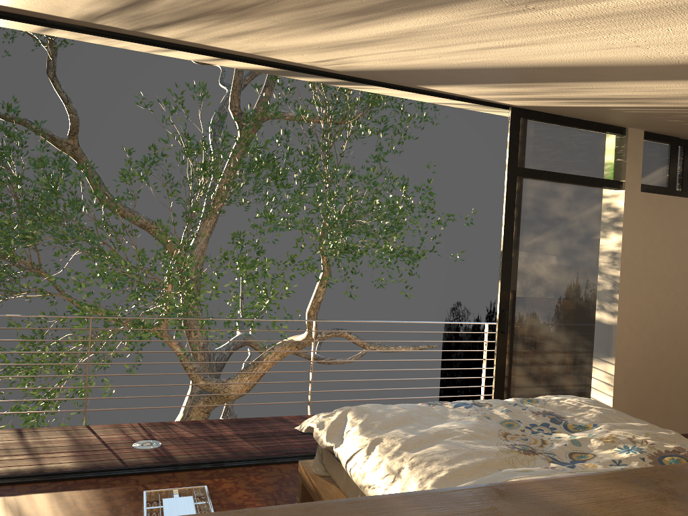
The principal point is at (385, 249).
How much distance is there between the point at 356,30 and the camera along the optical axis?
8.25 ft

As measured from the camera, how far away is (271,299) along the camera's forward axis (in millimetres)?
8052

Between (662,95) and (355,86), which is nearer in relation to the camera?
(662,95)

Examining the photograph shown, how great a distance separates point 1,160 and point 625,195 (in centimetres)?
847

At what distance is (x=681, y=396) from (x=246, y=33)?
174 inches

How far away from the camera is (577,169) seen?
15.0ft

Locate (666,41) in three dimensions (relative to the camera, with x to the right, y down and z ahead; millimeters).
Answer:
(984, -726, 2081)

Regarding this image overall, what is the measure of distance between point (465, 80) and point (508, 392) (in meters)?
2.27

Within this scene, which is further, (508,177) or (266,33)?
(508,177)

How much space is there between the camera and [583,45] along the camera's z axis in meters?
2.28

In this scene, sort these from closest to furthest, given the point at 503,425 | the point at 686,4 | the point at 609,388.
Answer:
1. the point at 686,4
2. the point at 503,425
3. the point at 609,388

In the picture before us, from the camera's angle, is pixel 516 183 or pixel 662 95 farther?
pixel 516 183

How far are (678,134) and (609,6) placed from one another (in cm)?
344

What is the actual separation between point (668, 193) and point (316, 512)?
15.8ft

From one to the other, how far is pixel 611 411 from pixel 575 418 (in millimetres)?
219

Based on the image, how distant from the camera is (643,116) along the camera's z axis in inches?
157

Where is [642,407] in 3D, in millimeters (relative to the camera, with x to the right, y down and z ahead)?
(2081, 1283, 4809)

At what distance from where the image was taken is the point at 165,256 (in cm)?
689

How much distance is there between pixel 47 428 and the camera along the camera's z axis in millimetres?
4078

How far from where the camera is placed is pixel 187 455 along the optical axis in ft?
12.2

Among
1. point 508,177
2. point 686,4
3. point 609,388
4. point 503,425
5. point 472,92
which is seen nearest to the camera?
point 686,4

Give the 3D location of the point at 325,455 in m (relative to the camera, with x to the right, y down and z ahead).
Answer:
(-0.29, 1.01, 2.89)

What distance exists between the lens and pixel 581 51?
93.6 inches
